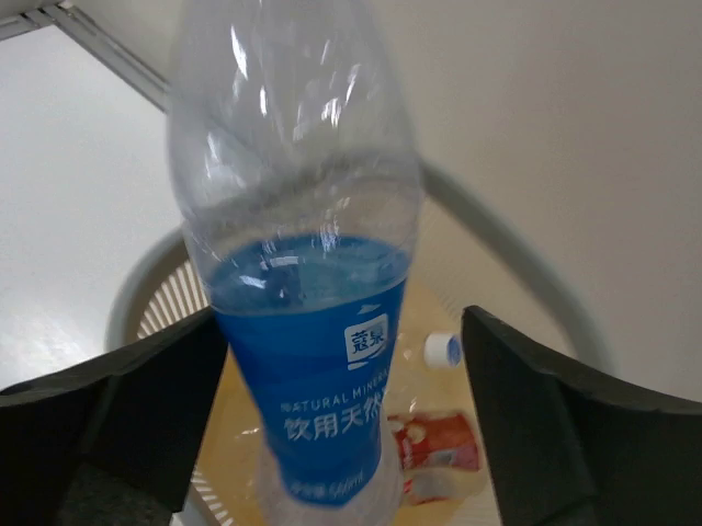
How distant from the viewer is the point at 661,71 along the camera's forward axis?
298 mm

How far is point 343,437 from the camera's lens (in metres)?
0.129

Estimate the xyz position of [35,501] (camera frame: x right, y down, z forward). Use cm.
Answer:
(-5.0, 3.7, 6.6)

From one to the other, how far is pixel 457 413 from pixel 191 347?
22.5 centimetres

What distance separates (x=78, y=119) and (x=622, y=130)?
68.7 cm

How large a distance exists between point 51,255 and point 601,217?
0.606m

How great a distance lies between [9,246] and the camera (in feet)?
1.656

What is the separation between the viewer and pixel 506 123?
0.391 meters

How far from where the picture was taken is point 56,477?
6.7cm

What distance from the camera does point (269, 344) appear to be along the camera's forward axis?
0.355 feet

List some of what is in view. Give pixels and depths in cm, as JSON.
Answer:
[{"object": "red-labelled bottle", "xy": [440, 444], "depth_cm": 27.0}]

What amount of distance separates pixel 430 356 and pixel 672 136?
253 millimetres

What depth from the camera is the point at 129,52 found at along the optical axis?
0.716 metres

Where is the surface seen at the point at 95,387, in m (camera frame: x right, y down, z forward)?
(-0.048, 0.023, 0.078)

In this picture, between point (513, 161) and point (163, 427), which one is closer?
point (163, 427)

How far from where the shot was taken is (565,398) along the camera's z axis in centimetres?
7.5

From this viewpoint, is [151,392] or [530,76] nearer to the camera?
[151,392]

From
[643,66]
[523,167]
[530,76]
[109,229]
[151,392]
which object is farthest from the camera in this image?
[109,229]
